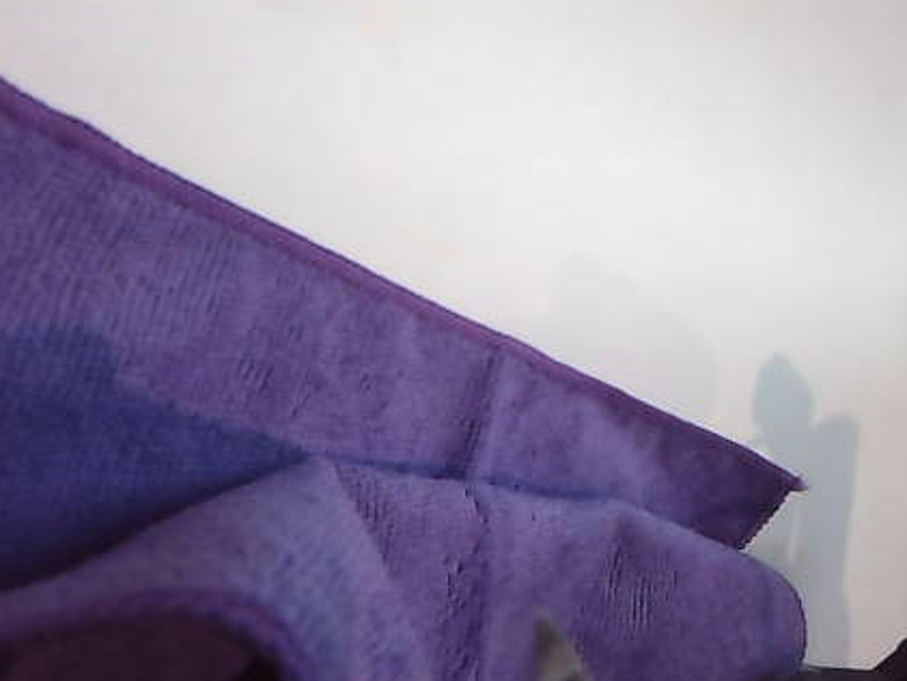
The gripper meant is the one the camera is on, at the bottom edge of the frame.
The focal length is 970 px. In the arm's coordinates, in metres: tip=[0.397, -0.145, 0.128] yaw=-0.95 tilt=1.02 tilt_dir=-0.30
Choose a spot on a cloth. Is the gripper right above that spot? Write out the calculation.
Cloth: pixel (240, 498)
Spot straight below the gripper: (8, 523)
Offset right in the image ~ 0.032 m
Offset up in the image ~ 0.000 m
Image right, in the arm's axes = (cos(yaw), sin(yaw)) = (cos(-0.95), sin(-0.95)) = (0.582, -0.813)
Image up, in the arm's axes = (-sin(yaw), cos(yaw)) = (0.813, 0.582)
Move = offset right * image right + offset up * image up = 0.032 * (0.582, -0.813) + 0.000 * (0.813, 0.582) = (0.019, -0.026) m
New position = tip + move = (0.397, -0.145) + (0.019, -0.026) = (0.416, -0.171) m
Length of the move = sqrt(0.019**2 + (-0.026)**2) = 0.032 m
Lined up (within 0.02 m)? 0.032 >= 0.02, so no
